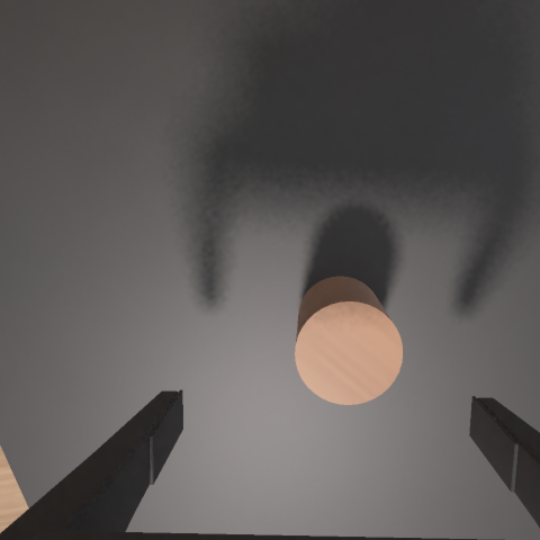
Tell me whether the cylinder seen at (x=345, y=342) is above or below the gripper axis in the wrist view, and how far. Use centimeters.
2.4 up
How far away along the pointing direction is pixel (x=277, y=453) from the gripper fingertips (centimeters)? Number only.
5.5
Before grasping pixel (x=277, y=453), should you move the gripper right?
nope
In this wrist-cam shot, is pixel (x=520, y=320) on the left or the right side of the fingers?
right
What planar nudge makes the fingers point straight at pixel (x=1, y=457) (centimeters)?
15.1 to the left, 4.8 down
